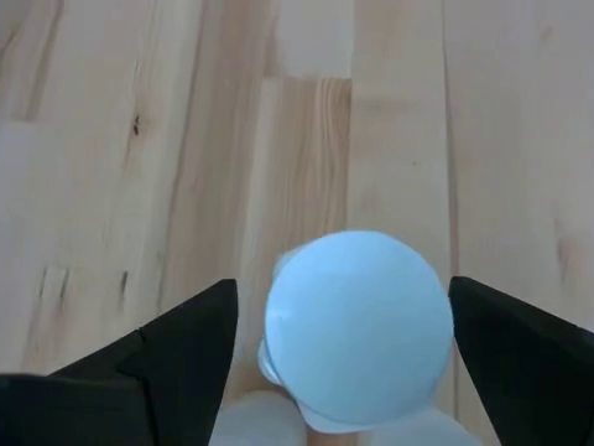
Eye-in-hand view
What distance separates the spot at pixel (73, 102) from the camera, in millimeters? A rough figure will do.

200

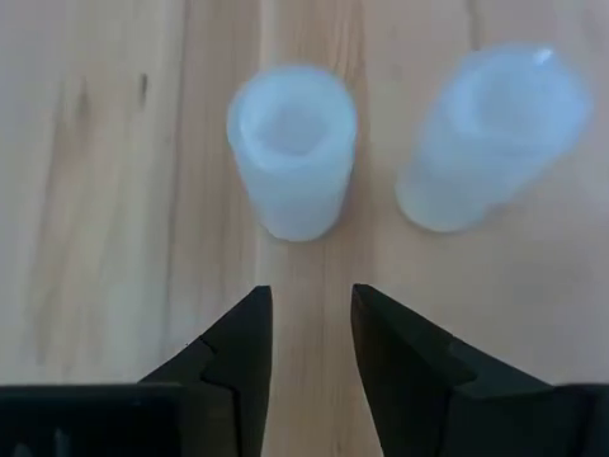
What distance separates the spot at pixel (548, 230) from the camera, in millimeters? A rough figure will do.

152

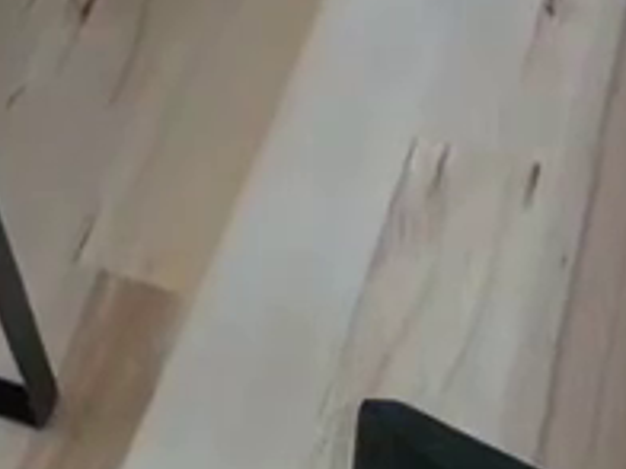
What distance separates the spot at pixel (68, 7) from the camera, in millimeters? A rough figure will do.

369

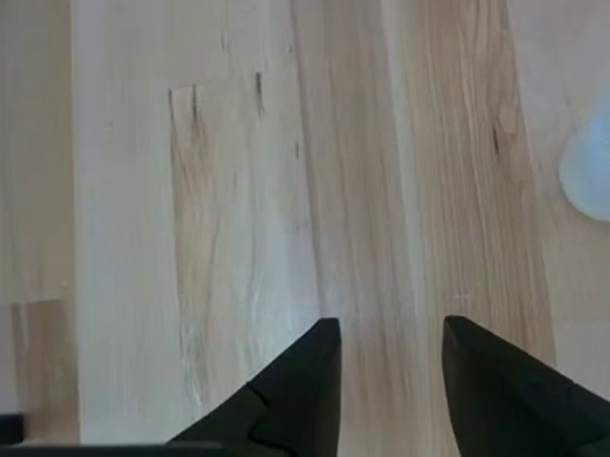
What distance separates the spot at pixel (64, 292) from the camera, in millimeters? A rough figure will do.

215

